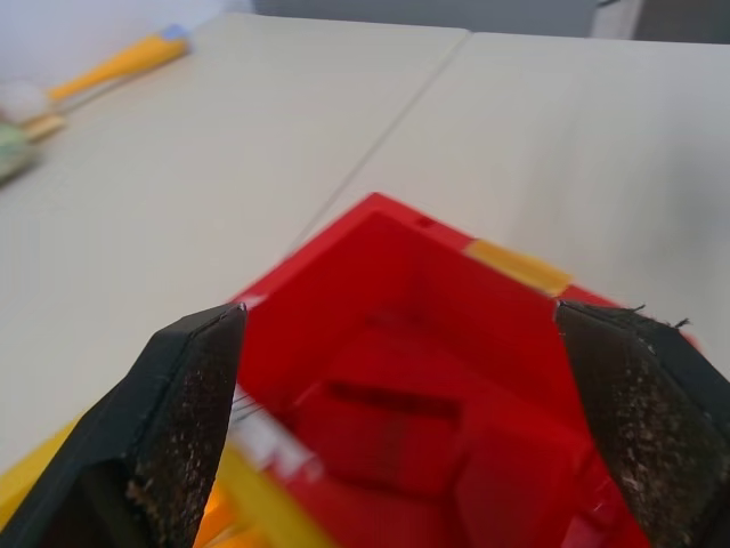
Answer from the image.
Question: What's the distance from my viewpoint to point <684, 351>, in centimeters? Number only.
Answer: 6.8

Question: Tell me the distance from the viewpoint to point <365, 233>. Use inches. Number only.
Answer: 8.2

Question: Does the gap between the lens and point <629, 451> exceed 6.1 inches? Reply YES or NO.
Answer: NO.

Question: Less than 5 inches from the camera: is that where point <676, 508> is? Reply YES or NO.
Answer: YES.

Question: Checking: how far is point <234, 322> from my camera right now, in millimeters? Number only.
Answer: 94

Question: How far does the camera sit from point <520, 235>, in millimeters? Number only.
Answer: 306

